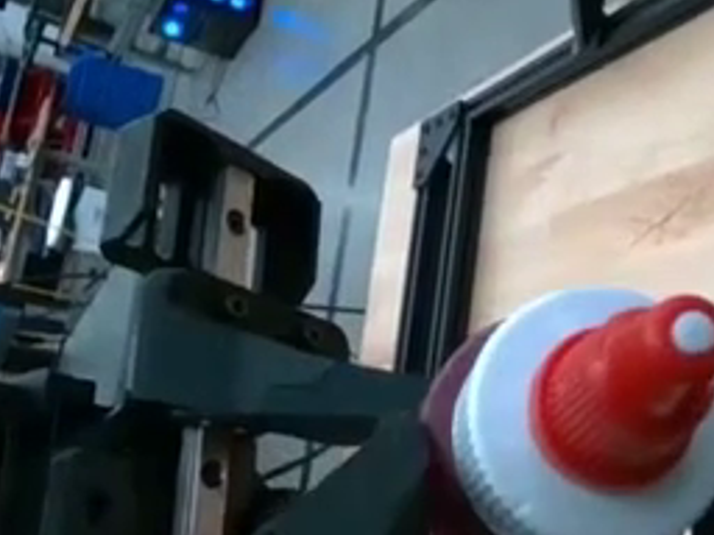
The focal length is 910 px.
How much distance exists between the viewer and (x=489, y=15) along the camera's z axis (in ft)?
9.107

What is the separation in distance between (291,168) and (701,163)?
3.671 meters

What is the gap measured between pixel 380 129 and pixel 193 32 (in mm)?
2451

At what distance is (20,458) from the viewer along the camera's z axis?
0.643 ft

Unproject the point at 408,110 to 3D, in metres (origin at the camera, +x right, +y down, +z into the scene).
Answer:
(0.185, -0.538, 3.144)

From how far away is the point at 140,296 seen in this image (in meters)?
0.191

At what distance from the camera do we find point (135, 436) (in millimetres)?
199

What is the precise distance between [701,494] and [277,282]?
17.3 centimetres

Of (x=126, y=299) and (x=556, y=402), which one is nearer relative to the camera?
(x=556, y=402)

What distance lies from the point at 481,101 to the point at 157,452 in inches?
21.76

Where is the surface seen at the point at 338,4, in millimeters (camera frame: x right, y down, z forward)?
(-66, -1163, 4116)

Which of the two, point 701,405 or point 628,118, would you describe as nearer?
point 701,405

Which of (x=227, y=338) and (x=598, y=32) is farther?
(x=598, y=32)

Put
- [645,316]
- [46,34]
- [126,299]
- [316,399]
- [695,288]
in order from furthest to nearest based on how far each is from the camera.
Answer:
[46,34] → [695,288] → [126,299] → [316,399] → [645,316]

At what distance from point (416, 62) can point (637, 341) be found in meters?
3.216

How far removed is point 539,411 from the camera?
0.082m

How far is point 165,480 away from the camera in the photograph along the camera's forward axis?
0.203 metres

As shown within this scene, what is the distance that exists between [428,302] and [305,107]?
355.2 cm

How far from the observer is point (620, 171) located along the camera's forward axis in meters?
0.553

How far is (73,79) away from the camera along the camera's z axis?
576.4 cm

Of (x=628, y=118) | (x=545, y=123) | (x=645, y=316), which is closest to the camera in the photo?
(x=645, y=316)

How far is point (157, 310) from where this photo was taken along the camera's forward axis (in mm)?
188

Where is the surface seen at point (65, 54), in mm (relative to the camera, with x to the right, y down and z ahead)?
(-1689, -1251, 5668)
